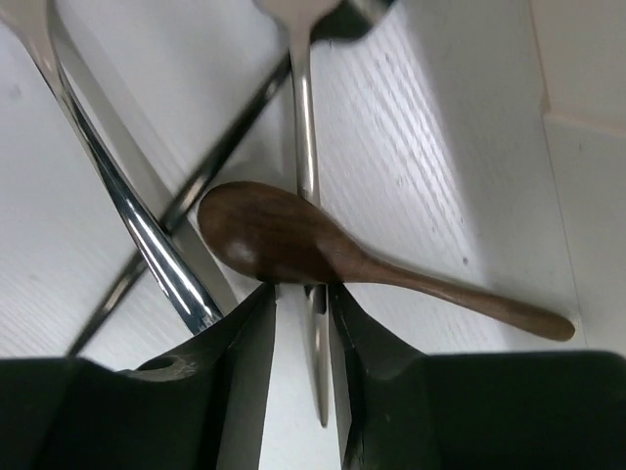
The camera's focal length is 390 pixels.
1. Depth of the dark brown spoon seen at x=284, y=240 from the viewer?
roughly 127 mm
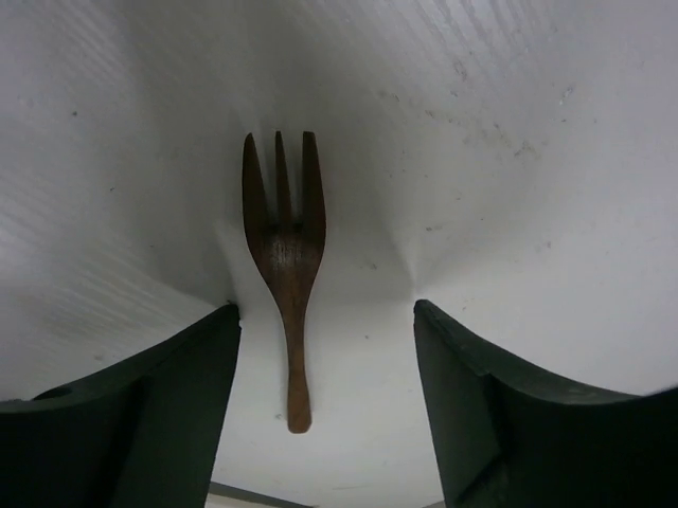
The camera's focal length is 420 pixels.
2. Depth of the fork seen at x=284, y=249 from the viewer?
roughly 124 mm
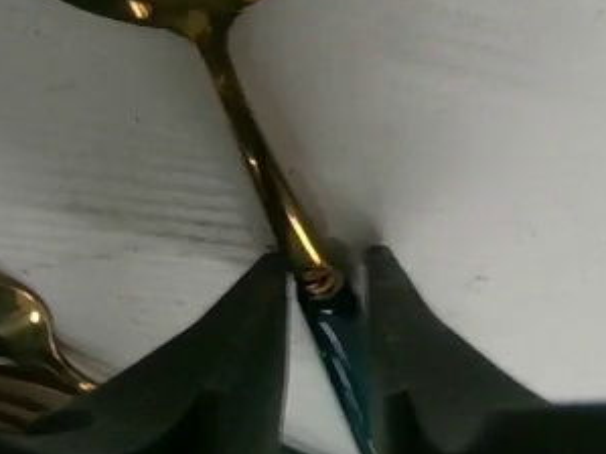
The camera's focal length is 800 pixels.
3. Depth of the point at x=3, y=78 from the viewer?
roughly 114 mm
